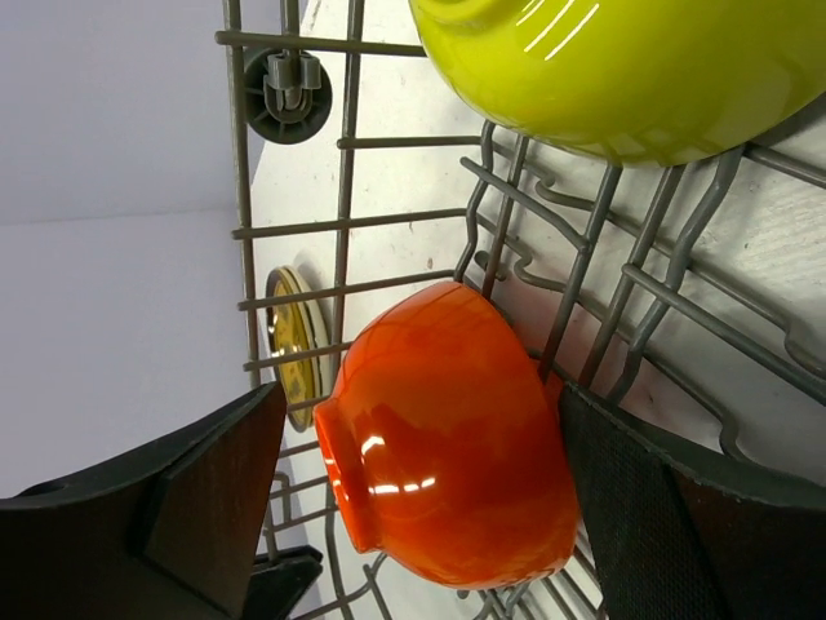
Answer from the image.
### Would the part of the yellow-green bowl located at 664,83 be in the half of this photo touching the neighbouring image if the neighbour went on the right?
yes

### After spinning the image a full circle, would the yellow-green bowl located at 664,83 lie right or left of centre?
right

